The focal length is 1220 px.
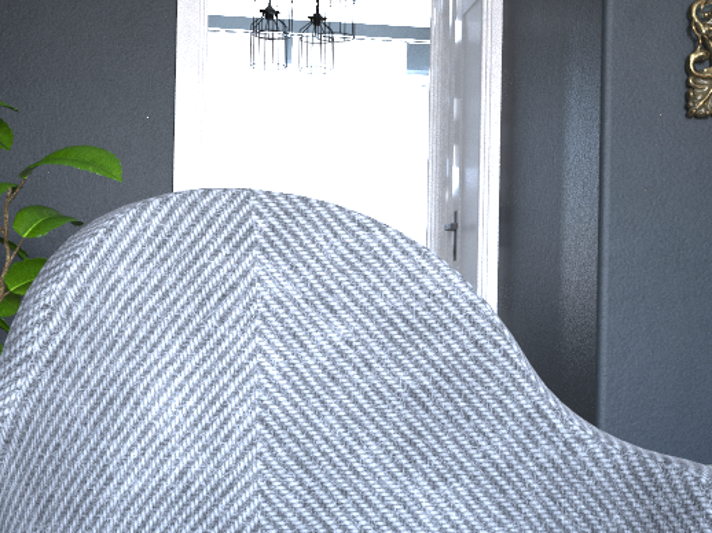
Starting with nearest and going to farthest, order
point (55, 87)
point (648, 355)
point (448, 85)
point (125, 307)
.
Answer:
point (125, 307) < point (648, 355) < point (55, 87) < point (448, 85)

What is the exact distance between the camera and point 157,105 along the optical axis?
4.21m

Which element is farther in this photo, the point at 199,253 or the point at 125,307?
the point at 199,253

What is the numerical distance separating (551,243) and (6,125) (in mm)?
1596

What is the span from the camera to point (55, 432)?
955mm

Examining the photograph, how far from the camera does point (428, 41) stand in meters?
9.01

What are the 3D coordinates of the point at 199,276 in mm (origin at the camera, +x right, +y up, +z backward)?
(-141, -10, -1106)

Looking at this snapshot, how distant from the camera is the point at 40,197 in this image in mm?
4140

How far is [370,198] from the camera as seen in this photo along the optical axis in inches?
349

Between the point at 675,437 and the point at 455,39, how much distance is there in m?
2.50

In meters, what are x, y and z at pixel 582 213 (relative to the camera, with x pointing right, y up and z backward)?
(0.63, 0.15, -3.38)

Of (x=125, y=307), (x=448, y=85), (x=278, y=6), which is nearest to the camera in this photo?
(x=125, y=307)

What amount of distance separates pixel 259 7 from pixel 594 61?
19.7ft

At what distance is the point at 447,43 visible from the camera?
528cm

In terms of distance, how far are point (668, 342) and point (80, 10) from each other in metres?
2.28

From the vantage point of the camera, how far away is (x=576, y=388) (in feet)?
11.1

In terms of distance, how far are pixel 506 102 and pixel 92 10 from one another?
145 cm

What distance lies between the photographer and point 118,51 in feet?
13.8

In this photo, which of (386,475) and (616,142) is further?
(616,142)

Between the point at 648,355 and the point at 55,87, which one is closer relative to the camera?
the point at 648,355

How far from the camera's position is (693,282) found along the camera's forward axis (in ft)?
10.6

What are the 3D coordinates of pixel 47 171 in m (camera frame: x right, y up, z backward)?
(-1.04, 0.32, -4.15)

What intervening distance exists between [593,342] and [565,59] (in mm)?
875
